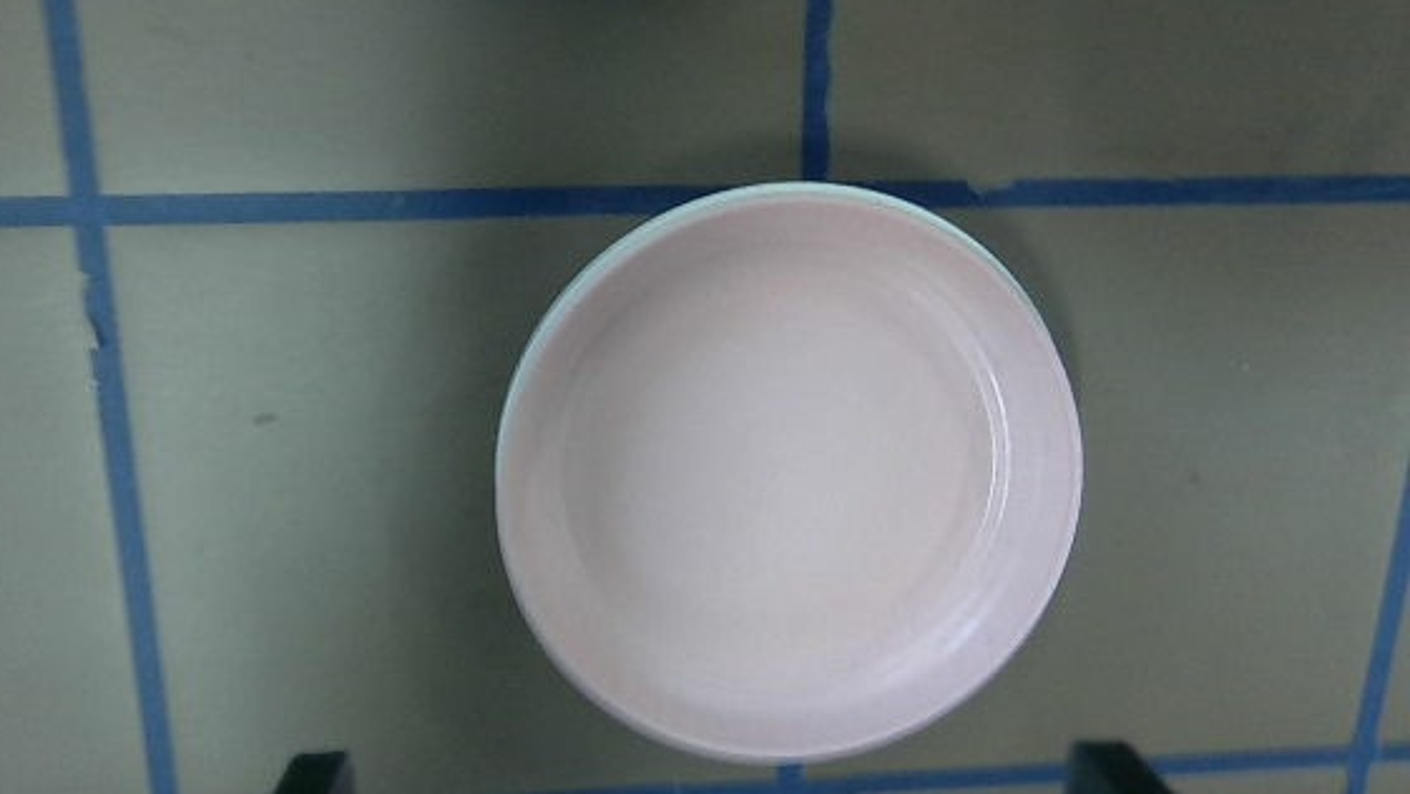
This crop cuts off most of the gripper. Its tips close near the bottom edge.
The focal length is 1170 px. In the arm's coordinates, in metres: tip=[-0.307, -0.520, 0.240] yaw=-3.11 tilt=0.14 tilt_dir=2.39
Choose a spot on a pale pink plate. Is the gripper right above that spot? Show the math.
Pale pink plate: pixel (787, 476)
Spot straight below the gripper: (583, 377)
Offset right in the picture: about 0.074 m
Offset up in the picture: about -0.042 m
Picture right, in the arm's axes = (cos(yaw), sin(yaw)) = (cos(-3.11), sin(-3.11)) = (-1.000, -0.032)
Picture up, in the arm's axes = (-sin(yaw), cos(yaw)) = (0.032, -1.000)
Move = offset right * picture right + offset up * picture up = 0.074 * (-1.000, -0.032) + (-0.042) * (0.032, -1.000) = (-0.075, 0.040) m
Goal = tip + move = (-0.307, -0.520) + (-0.075, 0.040) = (-0.382, -0.480) m
Length of the move = sqrt((-0.075)^2 + 0.040^2) = 0.085 m
Lined up (within 0.02 m)? 0.085 >= 0.02, so no
